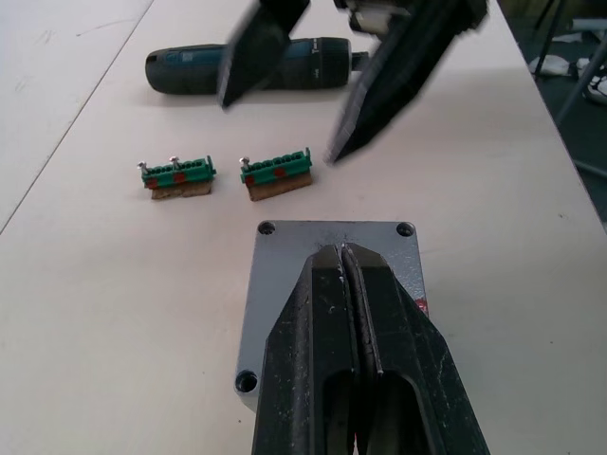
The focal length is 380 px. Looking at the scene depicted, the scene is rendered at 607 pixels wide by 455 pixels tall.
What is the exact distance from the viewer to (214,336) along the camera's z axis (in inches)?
7.82

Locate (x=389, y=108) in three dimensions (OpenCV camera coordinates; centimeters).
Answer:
(2.8, -4.0, 12.5)

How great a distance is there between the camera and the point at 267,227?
0.536 feet

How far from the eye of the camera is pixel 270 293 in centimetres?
14.5

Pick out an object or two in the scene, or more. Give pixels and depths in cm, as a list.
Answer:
- lid [284, 256]: 15.4 cm
- electric screwdriver [204, 70]: 29.3 cm

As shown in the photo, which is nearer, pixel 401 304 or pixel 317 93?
pixel 401 304

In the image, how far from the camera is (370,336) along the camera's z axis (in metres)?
0.06

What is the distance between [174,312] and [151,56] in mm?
214

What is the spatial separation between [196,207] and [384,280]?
0.662 ft

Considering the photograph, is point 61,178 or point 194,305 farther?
point 61,178

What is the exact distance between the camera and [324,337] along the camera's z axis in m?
0.06

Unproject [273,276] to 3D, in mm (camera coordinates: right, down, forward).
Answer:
(-12, 20, 149)

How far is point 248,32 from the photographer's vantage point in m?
0.17

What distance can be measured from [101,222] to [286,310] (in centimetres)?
22.3

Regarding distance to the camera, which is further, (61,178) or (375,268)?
(61,178)

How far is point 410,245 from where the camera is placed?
5.95 inches

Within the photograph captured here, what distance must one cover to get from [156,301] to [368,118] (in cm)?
15.9

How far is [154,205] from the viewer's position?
0.26m
